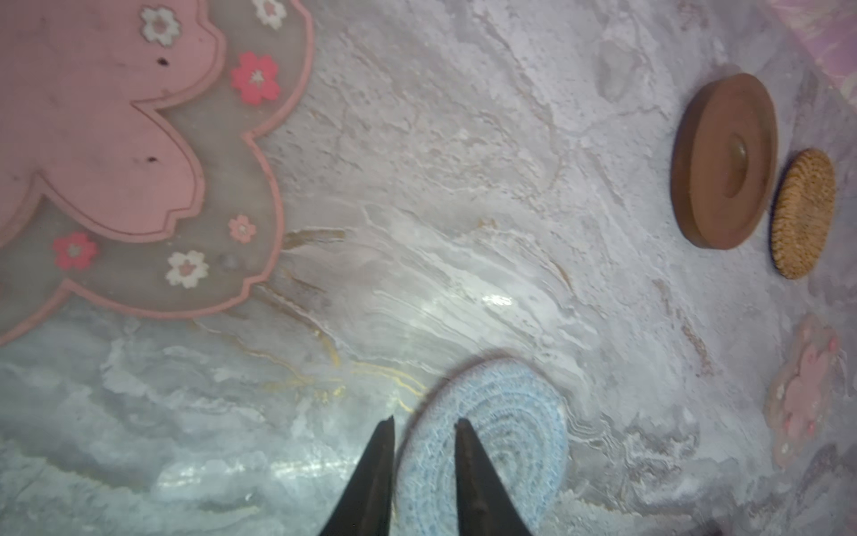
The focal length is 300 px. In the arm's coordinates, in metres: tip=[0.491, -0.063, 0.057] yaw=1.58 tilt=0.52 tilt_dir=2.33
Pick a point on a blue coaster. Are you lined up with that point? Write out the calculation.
Blue coaster: pixel (513, 406)
Spot straight below the gripper: (383, 373)
Gap right in the image ≈ 0.069 m
Gap up in the image ≈ -0.029 m
Image right, in the arm's axes = (cos(yaw), sin(yaw)) = (cos(1.58), sin(1.58)) = (-0.009, 1.000)
Image up, in the arm's axes = (-sin(yaw), cos(yaw)) = (-1.000, -0.009)
Move = gap right × image right + gap up × image up = 0.069 × (-0.009, 1.000) + (-0.029) × (-1.000, -0.009) = (0.028, 0.069) m
Goal = tip + move = (0.491, -0.063) + (0.028, 0.069) = (0.519, 0.006) m
Distance to move = √(0.028² + 0.069²) = 0.074 m
Lined up (within 0.02 m)? 0.074 ≥ 0.02, so no
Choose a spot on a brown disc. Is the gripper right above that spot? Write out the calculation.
Brown disc: pixel (724, 153)
Spot straight below the gripper: (383, 373)
Gap right in the image ≈ 0.240 m
Gap up in the image ≈ 0.106 m
Image right, in the arm's axes = (cos(yaw), sin(yaw)) = (cos(1.58), sin(1.58)) = (-0.009, 1.000)
Image up, in the arm's axes = (-sin(yaw), cos(yaw)) = (-1.000, -0.009)
Move = gap right × image right + gap up × image up = 0.240 × (-0.009, 1.000) + 0.106 × (-1.000, -0.009) = (-0.108, 0.239) m
Goal = tip + move = (0.491, -0.063) + (-0.108, 0.239) = (0.383, 0.176) m
Distance to move = √((-0.108)² + 0.239²) = 0.262 m
Lined up (within 0.02 m)? 0.262 ≥ 0.02, so no
